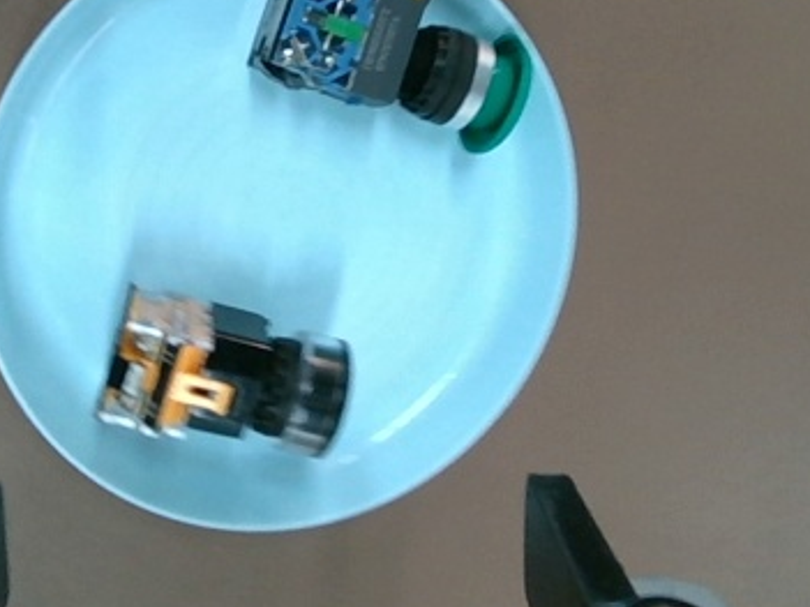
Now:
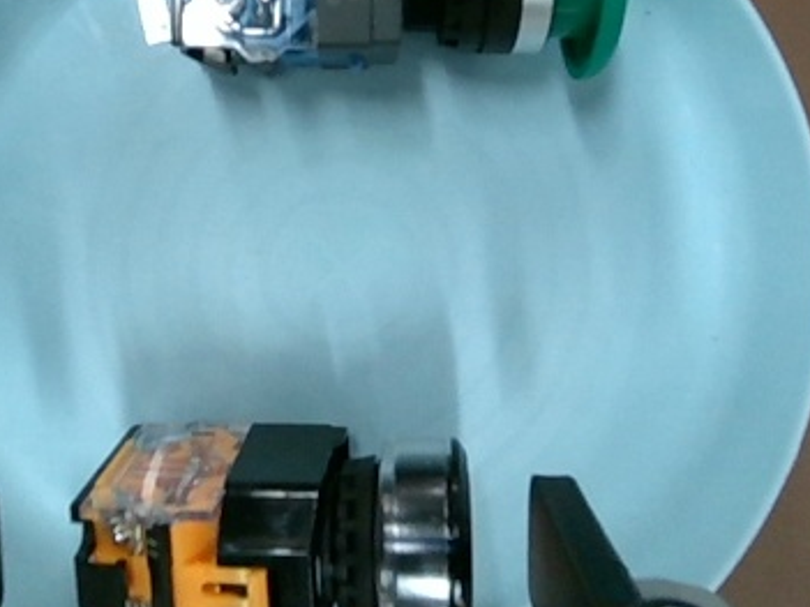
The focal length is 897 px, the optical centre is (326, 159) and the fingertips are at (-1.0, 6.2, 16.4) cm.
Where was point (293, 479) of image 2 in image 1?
[255, 338]
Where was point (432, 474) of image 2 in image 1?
[333, 358]
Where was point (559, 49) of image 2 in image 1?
[457, 129]
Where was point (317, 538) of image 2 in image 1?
[261, 376]
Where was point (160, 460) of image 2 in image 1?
[154, 308]
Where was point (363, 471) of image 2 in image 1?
[291, 345]
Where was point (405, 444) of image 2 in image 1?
[316, 336]
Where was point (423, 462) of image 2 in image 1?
[328, 350]
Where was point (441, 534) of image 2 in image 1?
[331, 392]
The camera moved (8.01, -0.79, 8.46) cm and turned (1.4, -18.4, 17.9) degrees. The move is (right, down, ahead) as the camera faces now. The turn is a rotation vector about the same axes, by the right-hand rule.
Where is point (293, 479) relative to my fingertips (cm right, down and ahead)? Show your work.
In image 1: (255, 338)
Lens distortion: small
Without the rotation = (255, 338) rotated by (-1.4, 18.4, -17.9) degrees = (609, 335)
Disparity in x = 609 − 293 = 316 px
Pixels from centre = 609 − 326 = 283 px
Depth = (focal length × move right − pixels from centre × move ahead) / disparity = (897 × 8.01 − 283 × 8.46) / 316 = (7184.97 − 2394.18) / 316 = 4790.79 / 316 = 15.2 cm
Right of the camera = (x − centre x) × depth / focal length = (293 − 326) × 15.2 / 897 = -0.6 cm
Down from the camera = (y − centre y) × depth / focal length = (479 − 159) × 15.2 / 897 = 5.4 cm
From the fingertips = (right, down, depth) − fingertips = (-0.6, 5.4, 15.2) − (-1.0, 6.2, 16.4) = (0.4, -0.8, -1.2) cm
Between the fingers? yes
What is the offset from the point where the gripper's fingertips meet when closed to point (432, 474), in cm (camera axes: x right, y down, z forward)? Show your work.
In image 1: (333, 358)
Lens distortion: small
Without the rotation = (333, 358) rotated by (-1.4, 18.4, -17.9) degrees = (699, 335)
Disparity in x = 699 − 432 = 267 px
Pixels from centre = 699 − 326 = 373 px
Depth = (focal length × move right − pixels from centre × move ahead) / disparity = (897 × 8.01 − 373 × 8.46) / 267 = (7184.97 − 3155.58) / 267 = 4029.39 / 267 = 15.1 cm
Right of the camera = (x − centre x) × depth / focal length = (432 − 326) × 15.1 / 897 = 1.8 cm
Down from the camera = (y − centre y) × depth / focal length = (474 − 159) × 15.1 / 897 = 5.3 cm
From the fingertips = (right, down, depth) − fingertips = (1.8, 5.3, 15.1) − (-1.0, 6.2, 16.4) = (2.8, -0.9, -1.3) cm
Between the fingers? maybe
